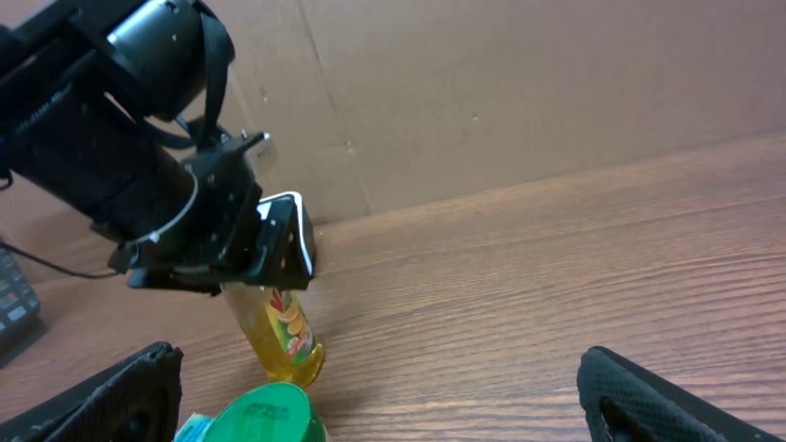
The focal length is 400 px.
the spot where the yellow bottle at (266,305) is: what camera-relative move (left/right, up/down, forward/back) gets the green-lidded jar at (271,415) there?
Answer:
0.032 m left, 0.043 m up, 0.092 m forward
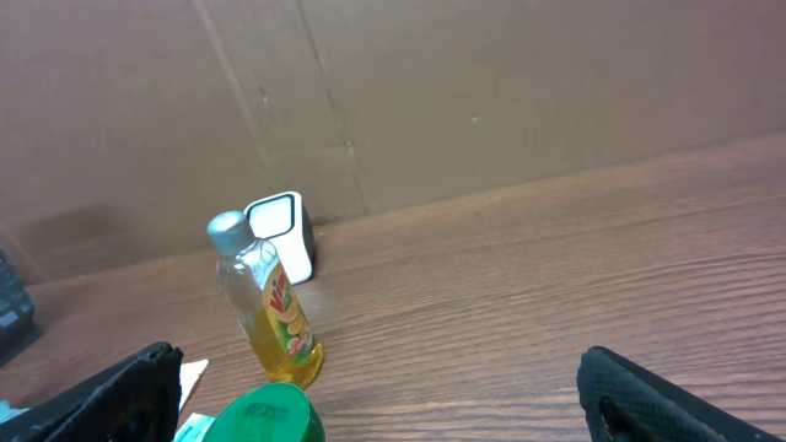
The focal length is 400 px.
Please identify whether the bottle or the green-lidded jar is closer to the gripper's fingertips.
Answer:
the green-lidded jar
